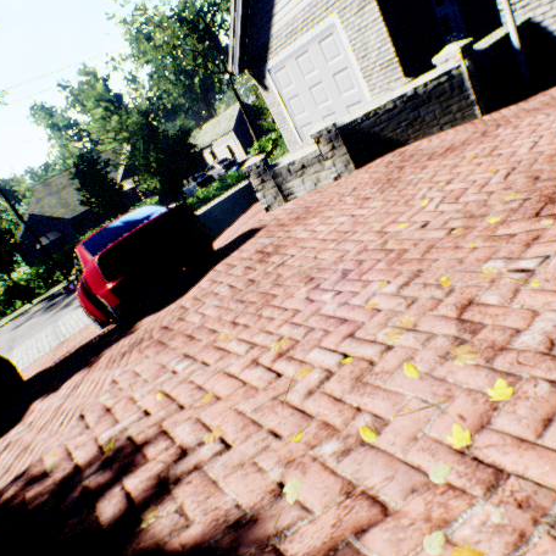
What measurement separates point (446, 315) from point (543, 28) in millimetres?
7255

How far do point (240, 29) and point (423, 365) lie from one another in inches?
469

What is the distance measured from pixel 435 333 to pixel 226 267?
11.5 ft

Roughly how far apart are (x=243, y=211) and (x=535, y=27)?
839 cm

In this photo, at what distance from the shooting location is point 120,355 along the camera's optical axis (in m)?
4.72

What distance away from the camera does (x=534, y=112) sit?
194 inches

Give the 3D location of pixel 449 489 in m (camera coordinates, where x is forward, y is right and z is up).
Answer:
(1.53, 0.64, -0.78)

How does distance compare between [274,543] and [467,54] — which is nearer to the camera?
[274,543]

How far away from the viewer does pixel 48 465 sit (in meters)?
3.17

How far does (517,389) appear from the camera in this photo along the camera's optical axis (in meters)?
1.72

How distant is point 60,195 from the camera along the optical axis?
37.2 meters

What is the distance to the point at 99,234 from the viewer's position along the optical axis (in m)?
6.27

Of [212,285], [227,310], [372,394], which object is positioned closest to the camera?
[372,394]

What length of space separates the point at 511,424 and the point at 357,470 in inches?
25.9

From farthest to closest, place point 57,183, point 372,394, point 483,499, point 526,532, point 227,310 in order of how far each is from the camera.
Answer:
point 57,183 > point 227,310 > point 372,394 > point 483,499 > point 526,532

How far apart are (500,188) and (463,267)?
125cm

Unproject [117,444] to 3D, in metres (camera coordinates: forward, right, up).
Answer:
(2.92, -1.16, -1.19)

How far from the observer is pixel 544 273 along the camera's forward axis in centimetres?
221

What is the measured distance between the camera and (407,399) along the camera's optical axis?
6.47 feet

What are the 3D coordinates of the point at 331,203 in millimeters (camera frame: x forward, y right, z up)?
(5498, 752, 1086)

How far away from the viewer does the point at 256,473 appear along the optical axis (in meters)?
2.06

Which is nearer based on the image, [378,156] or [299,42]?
[378,156]

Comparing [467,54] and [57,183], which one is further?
[57,183]
